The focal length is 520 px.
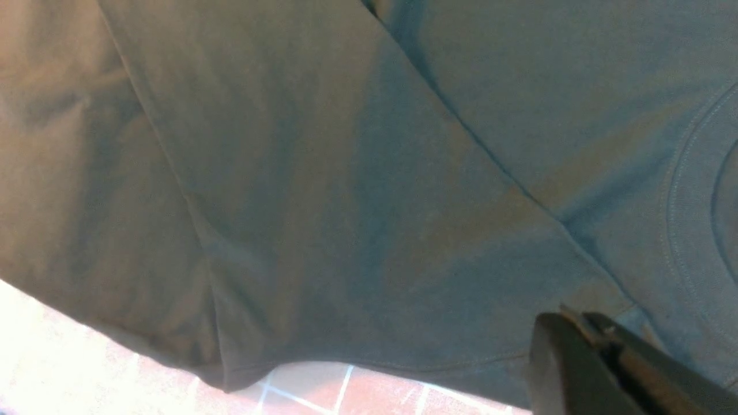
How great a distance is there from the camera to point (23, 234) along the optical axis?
1.267 feet

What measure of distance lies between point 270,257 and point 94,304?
0.14 metres

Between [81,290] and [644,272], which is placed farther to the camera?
[81,290]

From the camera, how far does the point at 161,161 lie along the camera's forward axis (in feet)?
1.21

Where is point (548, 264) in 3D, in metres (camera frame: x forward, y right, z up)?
(0.304, 0.097, -0.028)

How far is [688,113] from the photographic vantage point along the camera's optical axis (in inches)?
11.62

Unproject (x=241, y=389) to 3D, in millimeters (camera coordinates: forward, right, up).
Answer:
(334, -88, -110)

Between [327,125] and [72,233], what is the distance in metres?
0.20

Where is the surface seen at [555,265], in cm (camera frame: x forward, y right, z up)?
(30.3, 10.1, -2.8)

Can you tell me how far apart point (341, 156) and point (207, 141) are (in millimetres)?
97

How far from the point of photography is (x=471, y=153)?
1.051 ft

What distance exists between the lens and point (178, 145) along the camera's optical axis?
36.5cm

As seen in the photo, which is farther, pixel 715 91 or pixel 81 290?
pixel 81 290

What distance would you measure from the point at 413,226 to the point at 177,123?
18.3 centimetres

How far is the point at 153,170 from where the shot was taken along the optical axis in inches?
14.48

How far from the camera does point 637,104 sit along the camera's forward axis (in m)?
0.30

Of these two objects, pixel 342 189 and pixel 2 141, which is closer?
pixel 342 189

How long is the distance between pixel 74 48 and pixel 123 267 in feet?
0.56

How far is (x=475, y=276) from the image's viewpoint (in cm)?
31.2

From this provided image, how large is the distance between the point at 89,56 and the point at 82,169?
8.5 centimetres

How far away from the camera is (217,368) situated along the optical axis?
0.34 m
